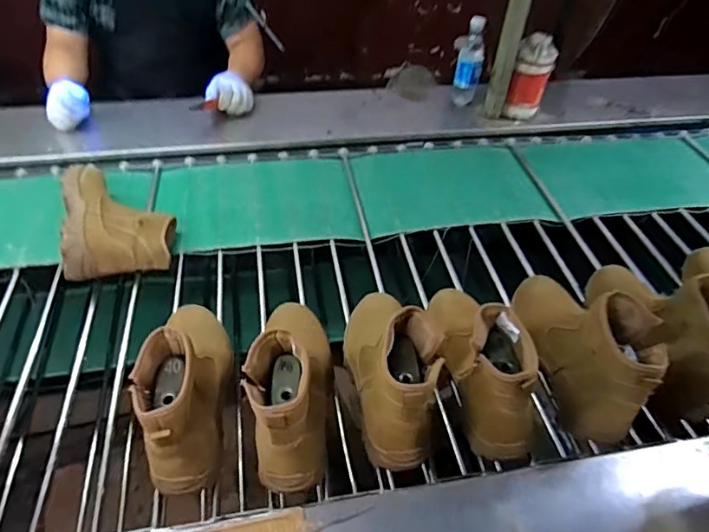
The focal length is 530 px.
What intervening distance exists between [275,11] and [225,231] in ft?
5.240

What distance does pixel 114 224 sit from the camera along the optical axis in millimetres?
903

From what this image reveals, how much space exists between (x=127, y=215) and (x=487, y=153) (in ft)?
2.631

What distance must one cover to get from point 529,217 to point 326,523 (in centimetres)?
73.3

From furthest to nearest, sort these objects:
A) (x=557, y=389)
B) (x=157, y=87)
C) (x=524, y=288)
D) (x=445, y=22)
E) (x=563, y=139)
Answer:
(x=445, y=22) → (x=157, y=87) → (x=563, y=139) → (x=524, y=288) → (x=557, y=389)

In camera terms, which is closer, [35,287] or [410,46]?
[35,287]

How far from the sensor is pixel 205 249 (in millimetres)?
963

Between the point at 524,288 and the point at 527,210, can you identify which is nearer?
the point at 524,288

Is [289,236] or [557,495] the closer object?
[557,495]

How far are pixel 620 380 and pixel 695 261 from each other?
1.536 feet

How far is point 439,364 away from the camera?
0.626 m

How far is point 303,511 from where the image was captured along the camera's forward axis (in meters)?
0.615

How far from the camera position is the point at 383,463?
66.4 centimetres

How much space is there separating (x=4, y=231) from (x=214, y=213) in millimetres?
384

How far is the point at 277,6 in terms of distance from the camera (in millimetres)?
2240

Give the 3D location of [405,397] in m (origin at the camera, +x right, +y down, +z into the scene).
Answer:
(0.057, 0.148, 0.593)

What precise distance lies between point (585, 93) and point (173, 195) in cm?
111.0

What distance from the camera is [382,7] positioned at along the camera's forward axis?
238.8 centimetres

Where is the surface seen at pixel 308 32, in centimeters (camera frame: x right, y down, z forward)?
(-20.9, -105.4, 237.2)

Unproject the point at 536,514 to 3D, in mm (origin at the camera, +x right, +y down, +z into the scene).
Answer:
(214, 291, 615)

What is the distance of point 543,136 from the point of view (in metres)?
1.314

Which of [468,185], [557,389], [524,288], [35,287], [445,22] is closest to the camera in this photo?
[557,389]

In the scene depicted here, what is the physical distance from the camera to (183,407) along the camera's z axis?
1.919ft
